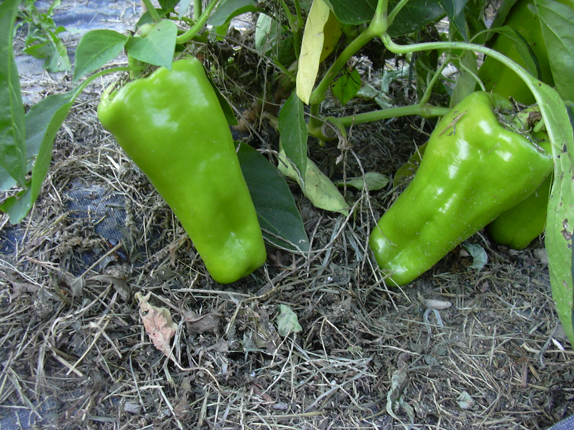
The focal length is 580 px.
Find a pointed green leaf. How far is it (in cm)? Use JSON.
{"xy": [273, 201], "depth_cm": 39.8}
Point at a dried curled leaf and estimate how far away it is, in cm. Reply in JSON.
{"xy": [157, 323], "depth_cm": 35.8}
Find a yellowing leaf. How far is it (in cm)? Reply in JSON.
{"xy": [316, 186], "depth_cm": 40.8}
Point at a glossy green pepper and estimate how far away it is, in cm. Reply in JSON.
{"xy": [189, 163], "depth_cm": 32.8}
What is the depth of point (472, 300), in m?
0.409
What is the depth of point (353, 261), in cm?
40.2
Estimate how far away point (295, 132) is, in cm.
36.5
